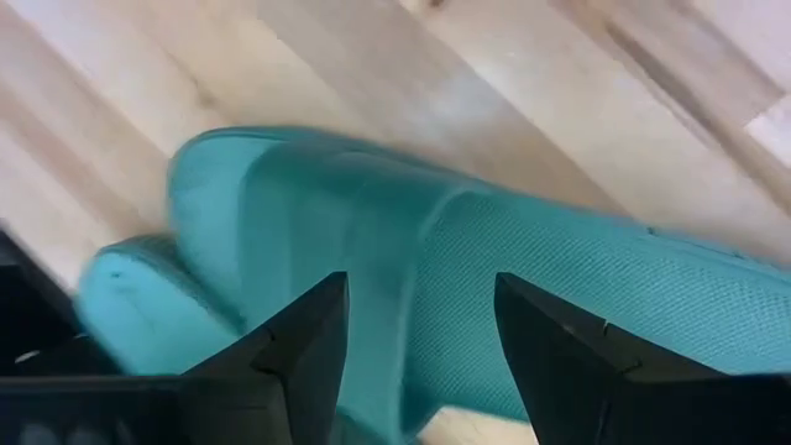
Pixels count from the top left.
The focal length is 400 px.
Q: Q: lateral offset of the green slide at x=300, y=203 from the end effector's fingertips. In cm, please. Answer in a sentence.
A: The lateral shift required before the jaws line up with the green slide at x=300, y=203 is 4.4 centimeters to the left.
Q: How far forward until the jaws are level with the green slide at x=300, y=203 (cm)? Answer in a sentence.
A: Measured along the approach axis, the fingertips are short of the green slide at x=300, y=203 by 4.4 centimeters.
